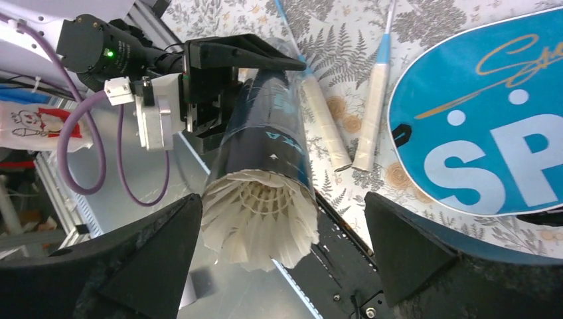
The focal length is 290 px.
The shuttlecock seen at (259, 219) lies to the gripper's left.
